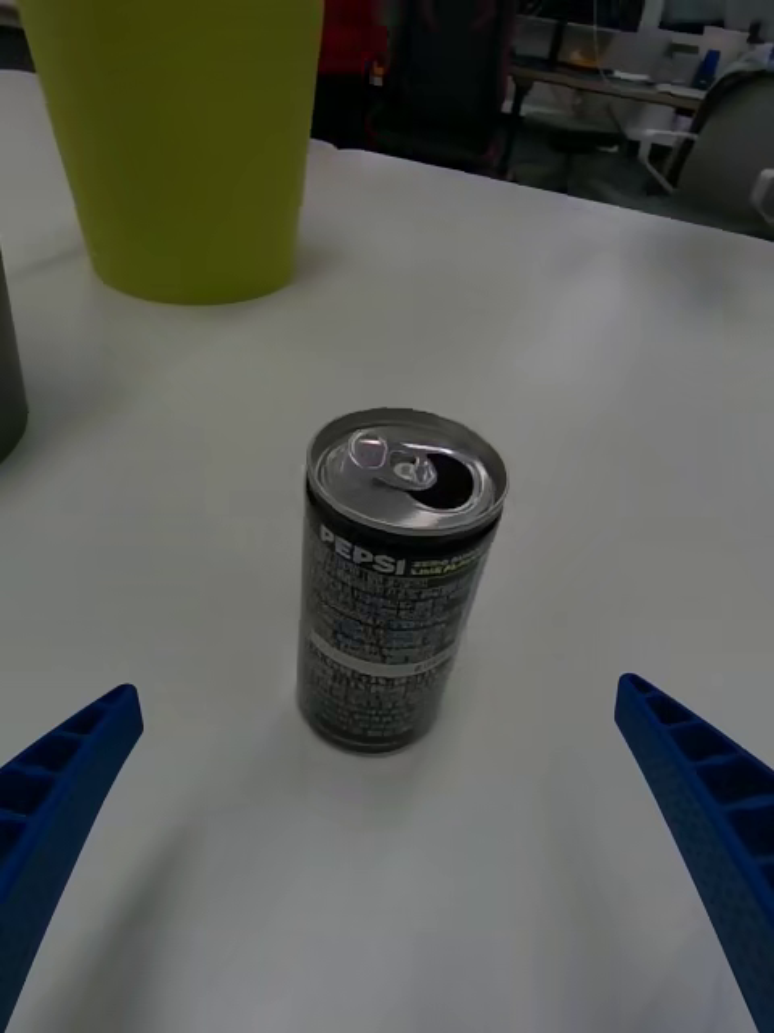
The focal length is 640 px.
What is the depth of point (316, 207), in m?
0.66
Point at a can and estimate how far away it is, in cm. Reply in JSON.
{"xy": [399, 536], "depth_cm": 14.8}
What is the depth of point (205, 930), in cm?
17.0
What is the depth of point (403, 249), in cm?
59.7
